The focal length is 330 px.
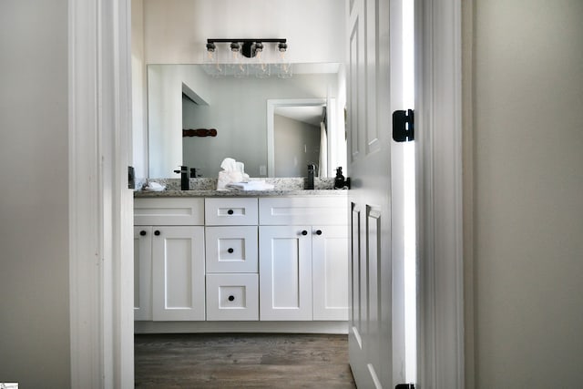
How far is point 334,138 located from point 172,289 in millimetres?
1555

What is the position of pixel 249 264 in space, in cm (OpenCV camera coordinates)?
(-26, 43, 206)

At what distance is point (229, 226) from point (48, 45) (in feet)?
4.50

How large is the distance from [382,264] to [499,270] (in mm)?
400

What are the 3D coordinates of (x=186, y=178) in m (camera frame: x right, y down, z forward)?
(-0.78, -0.12, 2.46)

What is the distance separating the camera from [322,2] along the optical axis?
2.54 meters

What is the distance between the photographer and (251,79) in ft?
8.61

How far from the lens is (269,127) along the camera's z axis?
8.57 ft

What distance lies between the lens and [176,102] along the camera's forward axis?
8.52 feet

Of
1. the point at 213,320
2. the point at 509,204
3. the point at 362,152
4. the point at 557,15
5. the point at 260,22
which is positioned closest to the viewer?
the point at 557,15

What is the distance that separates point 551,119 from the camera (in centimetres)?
50

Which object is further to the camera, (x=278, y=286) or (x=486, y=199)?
(x=278, y=286)

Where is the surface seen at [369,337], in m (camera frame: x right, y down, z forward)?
(0.27, 0.49, 1.16)

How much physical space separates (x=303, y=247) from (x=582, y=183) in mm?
1676

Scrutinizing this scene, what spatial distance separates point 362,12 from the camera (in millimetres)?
1249

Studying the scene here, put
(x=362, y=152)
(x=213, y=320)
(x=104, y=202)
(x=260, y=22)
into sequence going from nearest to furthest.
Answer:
1. (x=104, y=202)
2. (x=362, y=152)
3. (x=213, y=320)
4. (x=260, y=22)

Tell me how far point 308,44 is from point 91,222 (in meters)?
2.21

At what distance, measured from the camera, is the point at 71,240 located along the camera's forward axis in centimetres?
84

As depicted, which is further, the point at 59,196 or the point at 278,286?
the point at 278,286

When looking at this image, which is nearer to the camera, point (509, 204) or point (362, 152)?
point (509, 204)

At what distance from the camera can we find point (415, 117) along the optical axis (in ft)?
2.69

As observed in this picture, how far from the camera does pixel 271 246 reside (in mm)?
2072

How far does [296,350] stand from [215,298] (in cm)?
58
